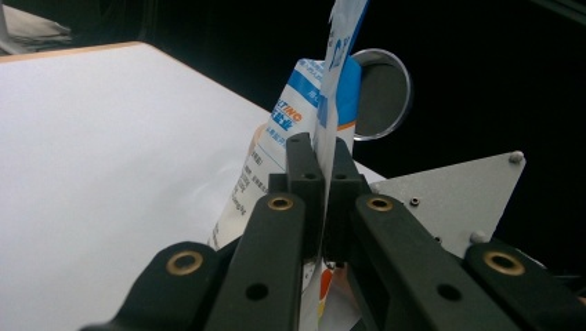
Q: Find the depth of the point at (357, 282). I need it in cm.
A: 7.9 cm.
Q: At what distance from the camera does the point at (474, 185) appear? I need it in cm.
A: 13.0 cm.
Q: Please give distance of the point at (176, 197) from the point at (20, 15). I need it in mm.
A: 2144 mm.
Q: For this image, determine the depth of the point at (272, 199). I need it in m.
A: 0.080 m.
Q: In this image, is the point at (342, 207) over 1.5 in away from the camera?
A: Yes.
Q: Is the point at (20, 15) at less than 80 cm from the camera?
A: No.
